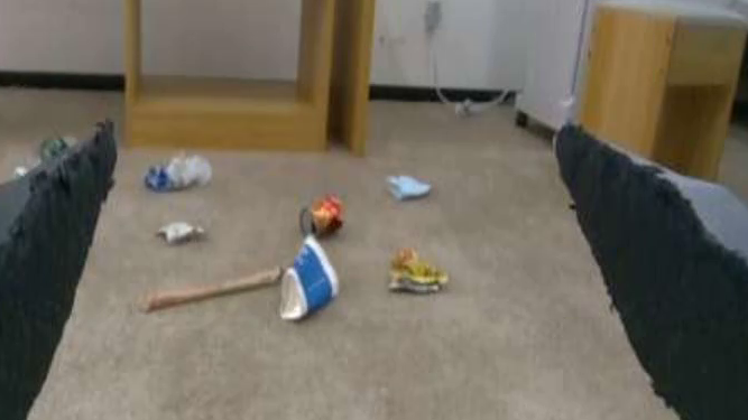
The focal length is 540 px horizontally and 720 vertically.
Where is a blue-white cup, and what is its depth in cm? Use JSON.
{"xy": [311, 281], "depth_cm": 90.1}
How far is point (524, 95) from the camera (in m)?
2.060
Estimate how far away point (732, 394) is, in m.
0.081
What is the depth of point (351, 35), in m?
1.633
